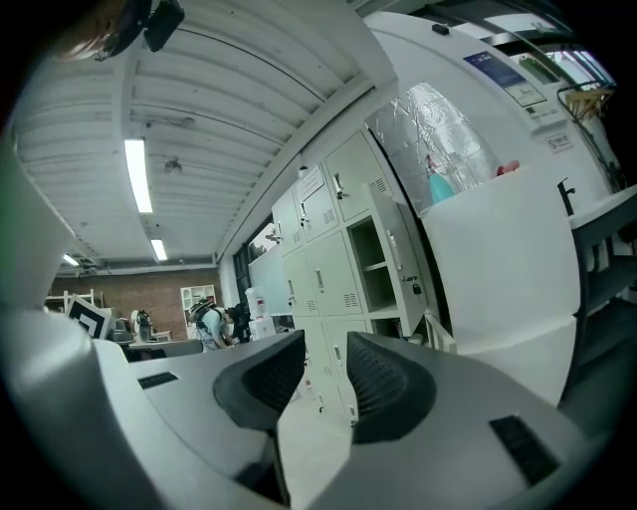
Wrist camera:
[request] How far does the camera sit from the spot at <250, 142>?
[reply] 156 centimetres
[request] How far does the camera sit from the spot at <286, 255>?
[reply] 112 centimetres
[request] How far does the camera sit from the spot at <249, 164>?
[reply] 190 centimetres
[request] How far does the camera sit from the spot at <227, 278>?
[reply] 424 centimetres
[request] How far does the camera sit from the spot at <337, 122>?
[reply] 130 centimetres
